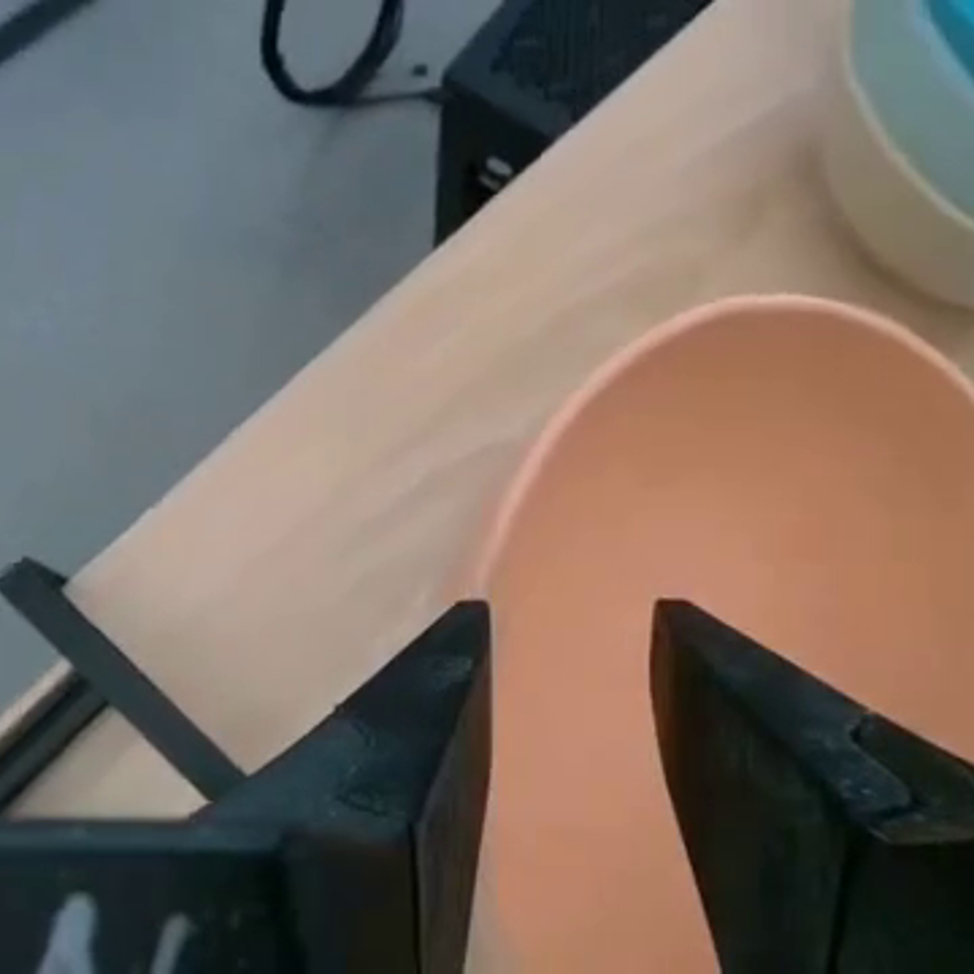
> Looking at the gripper, is the orange bowl at (777, 474) off to its left or its right? Tell me briefly.
The orange bowl at (777, 474) lies to the gripper's right.
> Would moving the gripper 20 cm in its pointing direction leave it still before the orange bowl at (777, 474)? Answer yes or no.
No.
